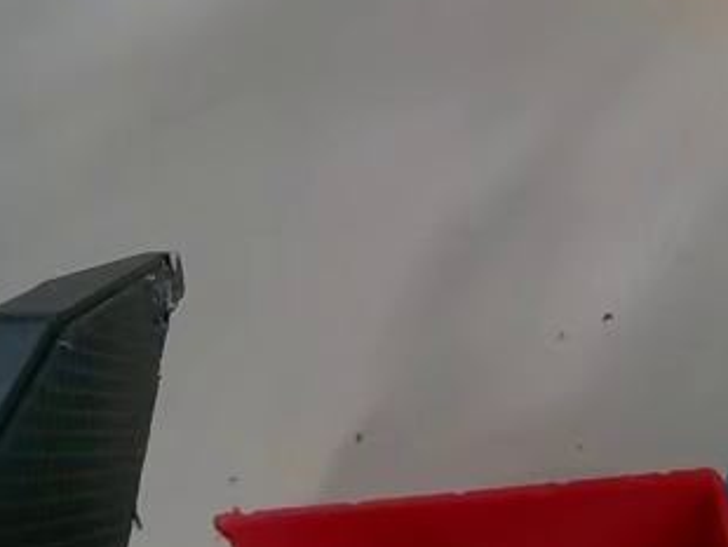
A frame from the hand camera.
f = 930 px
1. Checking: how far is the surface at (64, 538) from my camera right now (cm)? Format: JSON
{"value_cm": 7.4}
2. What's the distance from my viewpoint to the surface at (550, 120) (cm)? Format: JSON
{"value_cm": 25.3}
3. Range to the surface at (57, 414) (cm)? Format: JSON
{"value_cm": 7.4}
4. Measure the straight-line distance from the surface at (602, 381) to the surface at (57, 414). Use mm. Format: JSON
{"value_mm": 150}
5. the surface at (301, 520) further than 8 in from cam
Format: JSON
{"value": false}
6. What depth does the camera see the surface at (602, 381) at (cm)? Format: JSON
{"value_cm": 20.3}
